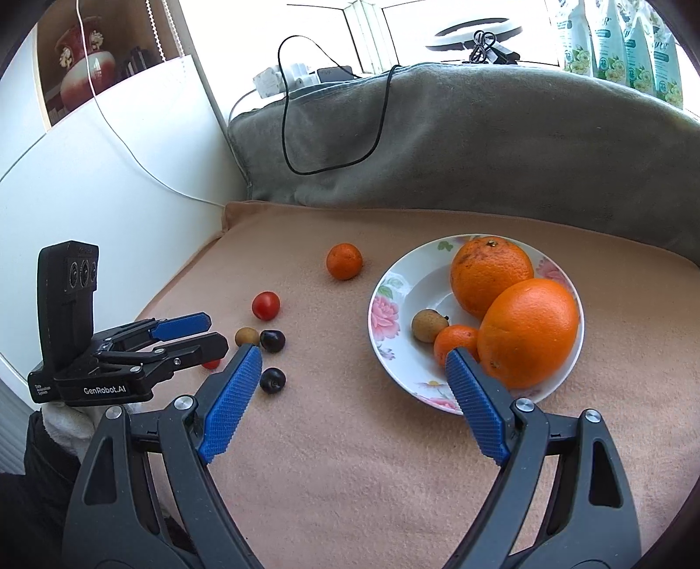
Tell me if the point at 161,368 is nearer to the camera than 22 centimeters.
yes
What's the z-distance of the plate seen at 438,396 from the camera?
~15.2 centimeters
What's the camera depth reading for the point at 248,375?
~9.8 centimeters
Do you think the point at 567,273 or the point at 517,318 is closer to the camera?
the point at 517,318
depth from camera for the point at 234,314
~31.0 centimeters
Tell me the distance from the viewpoint to the point at 427,278.
~24.8 centimeters
Looking at this photo, what's the depth of the point at 335,473?
~14.9 centimeters
